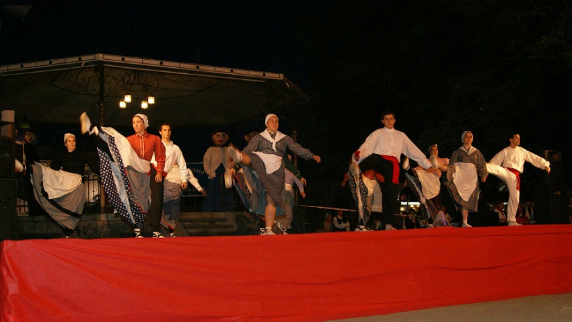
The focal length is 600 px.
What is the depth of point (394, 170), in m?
6.977
